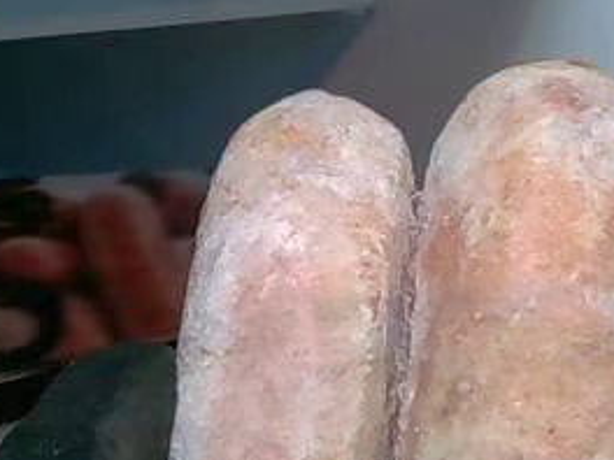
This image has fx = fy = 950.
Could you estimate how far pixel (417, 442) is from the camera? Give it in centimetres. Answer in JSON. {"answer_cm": 7.0}
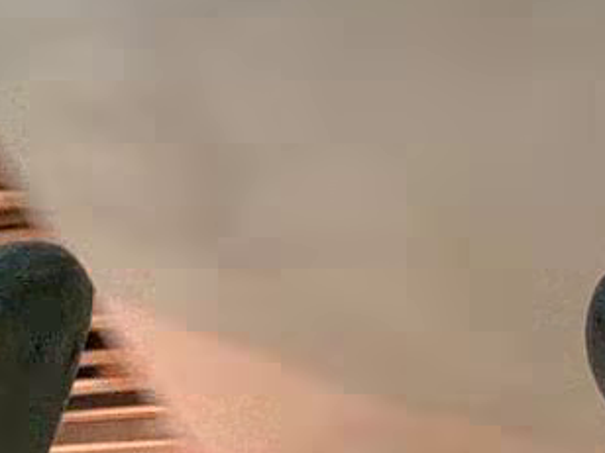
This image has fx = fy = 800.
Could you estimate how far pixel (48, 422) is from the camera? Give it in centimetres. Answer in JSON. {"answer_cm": 8.7}
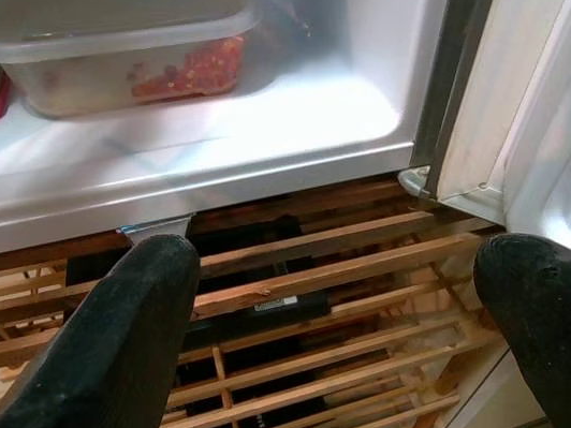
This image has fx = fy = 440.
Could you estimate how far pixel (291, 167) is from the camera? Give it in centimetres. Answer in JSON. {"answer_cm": 28.8}
